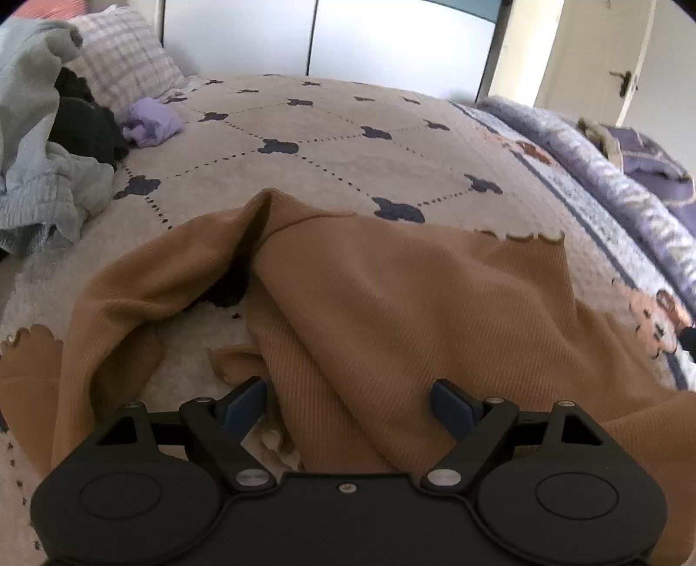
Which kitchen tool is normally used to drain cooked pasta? A colander
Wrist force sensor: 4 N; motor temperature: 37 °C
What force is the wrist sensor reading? 4 N
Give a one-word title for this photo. Bedroom
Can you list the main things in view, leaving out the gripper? Brown garment, patterned bedspread, pillow, grey clothing, door
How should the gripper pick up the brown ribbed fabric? Pinch a raised fold of the fabric gently and lift it slowly so it doesn't snag or stretch.
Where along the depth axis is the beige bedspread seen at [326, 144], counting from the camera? ~452 millimetres
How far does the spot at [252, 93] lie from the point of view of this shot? ~665 millimetres
